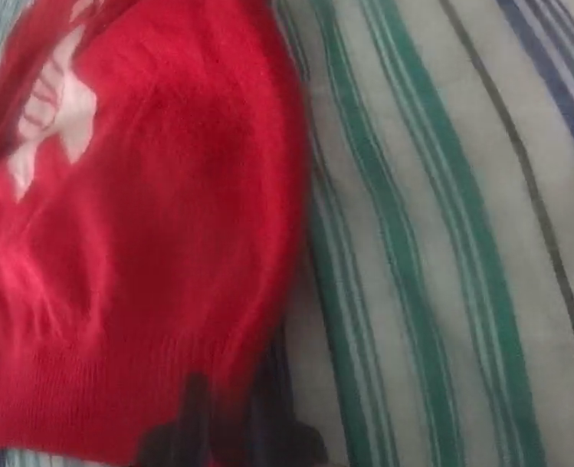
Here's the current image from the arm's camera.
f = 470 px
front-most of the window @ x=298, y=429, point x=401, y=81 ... Not in frame.
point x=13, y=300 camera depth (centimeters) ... 21.9
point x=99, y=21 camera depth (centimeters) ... 23.2
